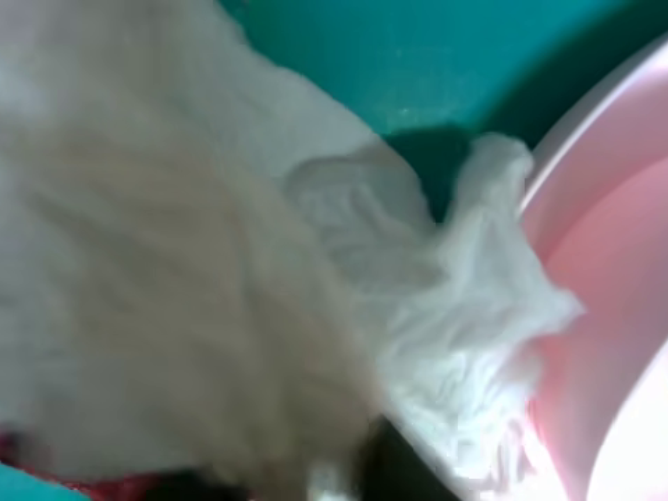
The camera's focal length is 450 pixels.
the plate at 650,280 camera distance (centimetres): 8
distance camera to the blurred wrapper at 178,265 (centimetres): 9
the spot at pixel 487,478 to the spot at pixel 245,323 depth separation (centimetres): 3
the plate at 650,280 distance from the blurred wrapper at 178,265 (centimetres): 9
